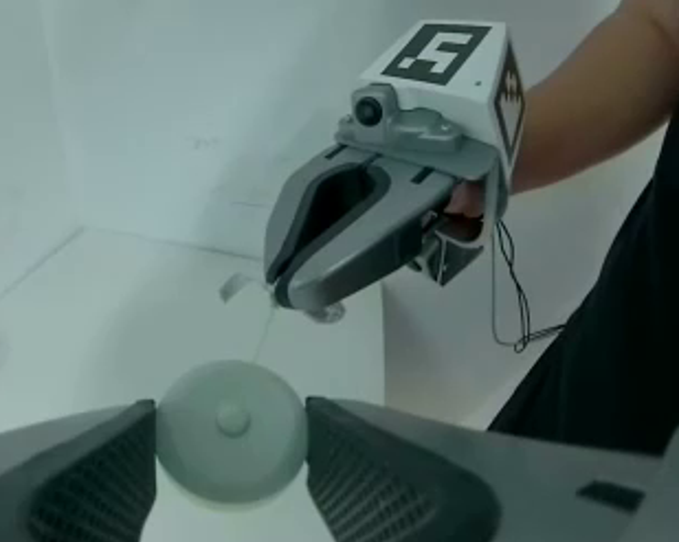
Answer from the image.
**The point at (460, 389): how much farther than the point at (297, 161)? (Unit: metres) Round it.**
Approximately 0.31 metres

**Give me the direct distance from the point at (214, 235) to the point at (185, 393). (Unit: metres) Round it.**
Approximately 0.54 metres

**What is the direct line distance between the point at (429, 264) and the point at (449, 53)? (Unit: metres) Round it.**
Approximately 0.13 metres

